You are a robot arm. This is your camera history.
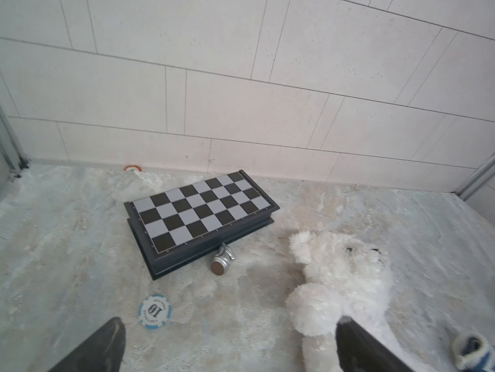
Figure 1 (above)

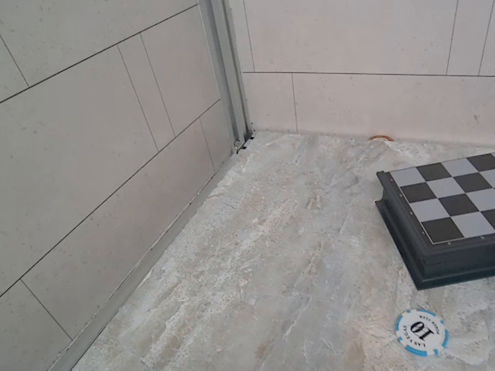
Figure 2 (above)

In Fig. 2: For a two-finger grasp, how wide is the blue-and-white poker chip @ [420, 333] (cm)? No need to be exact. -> 4 cm
